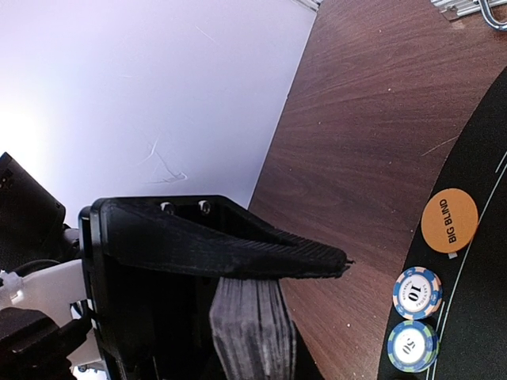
Only counting the approach direction, the orange BIG BLIND button is forward of the fingertip plane by 7.6 cm.
To bring the tool in line with the orange BIG BLIND button, nudge it right.
